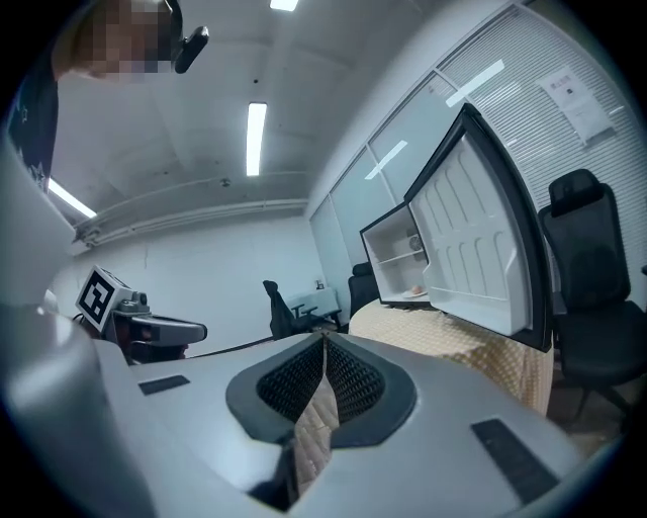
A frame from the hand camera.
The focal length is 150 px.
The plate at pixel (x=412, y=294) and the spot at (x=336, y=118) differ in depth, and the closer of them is the plate at pixel (x=412, y=294).
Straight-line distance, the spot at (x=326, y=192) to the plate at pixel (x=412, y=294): 7.7 ft.
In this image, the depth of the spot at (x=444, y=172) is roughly 1.0 ft.
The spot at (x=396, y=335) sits 1.6 ft from the camera.
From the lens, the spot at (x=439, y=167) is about 1.0 ft away.
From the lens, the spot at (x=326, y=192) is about 8.4 ft away.
